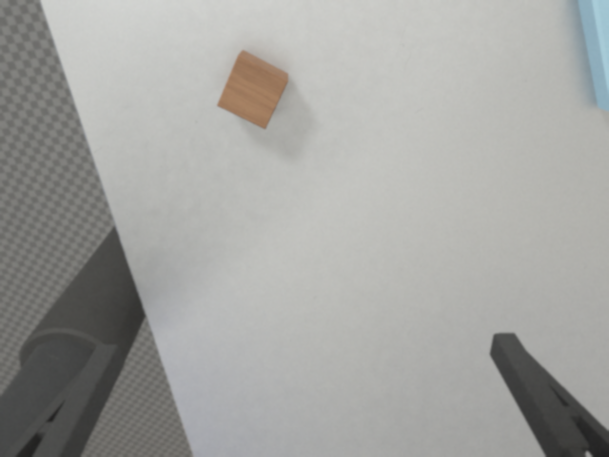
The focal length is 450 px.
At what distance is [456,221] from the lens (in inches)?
15.39

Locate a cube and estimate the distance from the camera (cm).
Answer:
(253,89), 30.2 cm

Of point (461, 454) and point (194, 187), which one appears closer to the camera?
point (194, 187)

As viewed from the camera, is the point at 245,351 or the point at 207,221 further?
the point at 245,351

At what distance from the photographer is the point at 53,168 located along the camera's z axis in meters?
1.244

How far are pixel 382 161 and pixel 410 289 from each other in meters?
0.129

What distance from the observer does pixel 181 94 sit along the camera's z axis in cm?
33.7

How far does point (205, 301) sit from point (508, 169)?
11.30 inches

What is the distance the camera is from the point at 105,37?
1.043 feet

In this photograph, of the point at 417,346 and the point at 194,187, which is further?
the point at 417,346

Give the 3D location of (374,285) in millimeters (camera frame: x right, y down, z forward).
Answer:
(64, 52, 418)

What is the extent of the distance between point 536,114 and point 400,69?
0.114 meters

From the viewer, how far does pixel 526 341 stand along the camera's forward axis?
45.3 centimetres

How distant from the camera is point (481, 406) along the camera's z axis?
1.615ft

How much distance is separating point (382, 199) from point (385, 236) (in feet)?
0.117

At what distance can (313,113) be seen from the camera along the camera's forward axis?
34.6cm

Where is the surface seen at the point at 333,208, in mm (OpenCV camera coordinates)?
(24, -16, 382)

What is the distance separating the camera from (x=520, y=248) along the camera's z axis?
40.5cm
